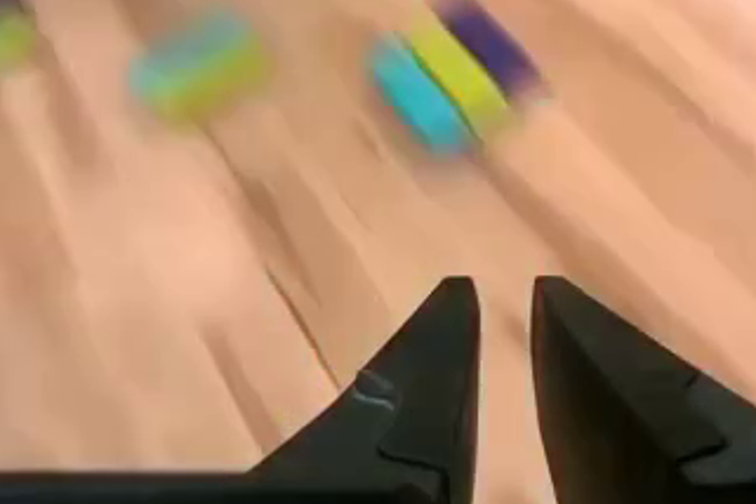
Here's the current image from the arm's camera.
how far do I still have to push forward to be even with the yellow-green block near (446,60)
Round it.
33 cm.
Give the horizontal offset in the image from the fingertips to the yellow-green block near (446,60). Round it.
1 cm left.
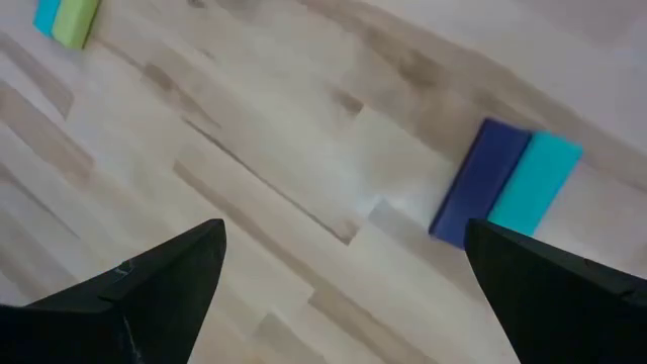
how far do I still have to push forward to be even with the blue-purple block near (501,141)
Round it.
8 cm.
Give the horizontal offset in the image from the fingertips to the yellow-green block near (73,36). Round it.
22 cm left.
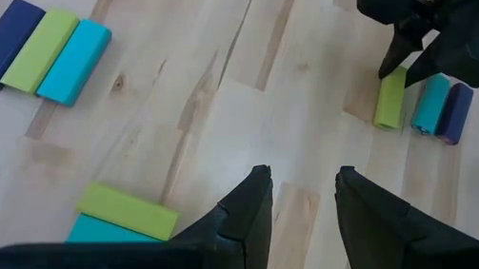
how far do I still have to push forward to be even with the yellow-green block near (36,57)
Round it.
16 cm.
Give the horizontal offset in the image from the fingertips to the cyan block near (76,62). Round it.
18 cm left.
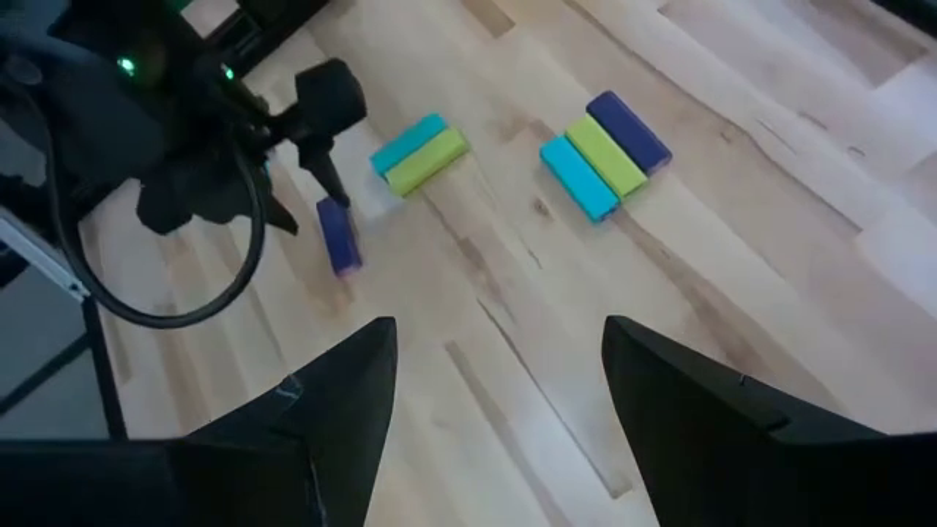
how far do I still have to push forward to be even with the yellow-green block near (447,147)
Round it.
33 cm.
Give the horizontal offset in the image from the fingertips to the yellow-green block near (447,147). Round it.
3 cm left.
